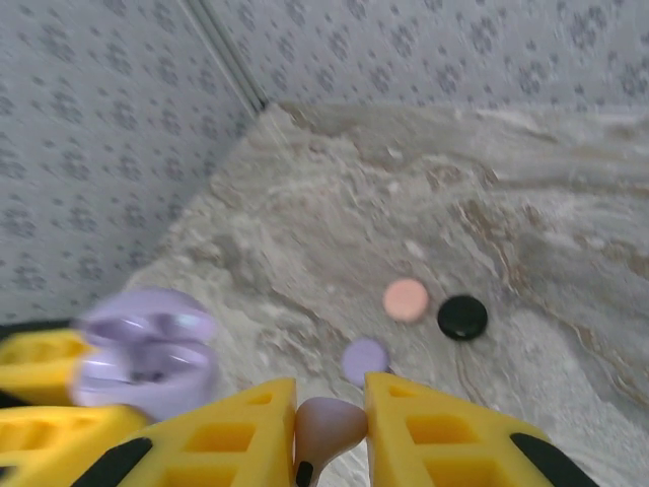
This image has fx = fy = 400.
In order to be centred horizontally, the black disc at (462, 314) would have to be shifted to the left.
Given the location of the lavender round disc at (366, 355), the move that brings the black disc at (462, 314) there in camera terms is 95 mm to the left, 45 mm down and 13 mm forward.
